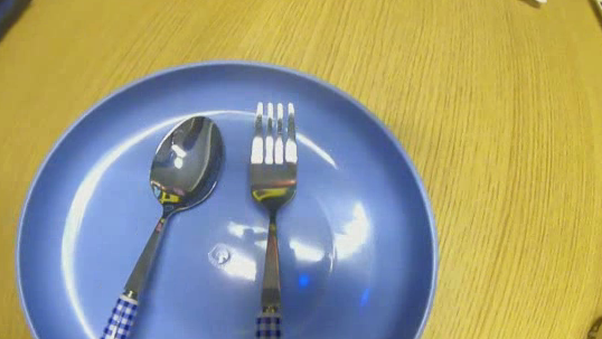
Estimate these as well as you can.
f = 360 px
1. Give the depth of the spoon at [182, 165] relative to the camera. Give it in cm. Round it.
17 centimetres
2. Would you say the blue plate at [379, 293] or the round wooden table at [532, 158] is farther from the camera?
The round wooden table
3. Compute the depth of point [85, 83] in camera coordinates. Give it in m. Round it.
0.21 metres
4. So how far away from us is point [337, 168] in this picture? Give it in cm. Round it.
18 centimetres
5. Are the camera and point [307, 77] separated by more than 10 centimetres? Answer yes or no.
Yes
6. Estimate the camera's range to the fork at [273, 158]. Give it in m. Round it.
0.17 metres
